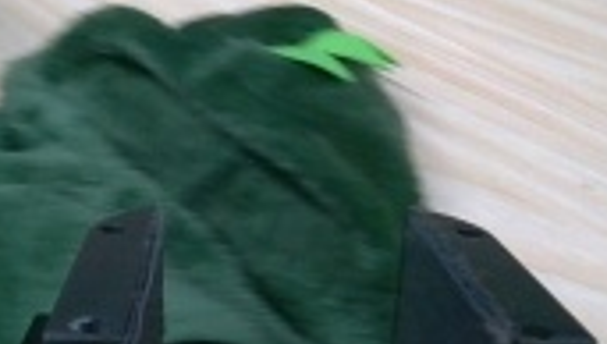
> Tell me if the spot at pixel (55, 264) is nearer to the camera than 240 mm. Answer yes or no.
yes
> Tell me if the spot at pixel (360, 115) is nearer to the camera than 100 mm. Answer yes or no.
no
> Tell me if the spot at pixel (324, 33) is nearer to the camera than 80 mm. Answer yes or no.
no
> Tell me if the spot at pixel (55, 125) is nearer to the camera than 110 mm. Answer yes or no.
no
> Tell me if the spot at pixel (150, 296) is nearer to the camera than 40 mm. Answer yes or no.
no
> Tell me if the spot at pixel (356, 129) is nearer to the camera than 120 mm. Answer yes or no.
no
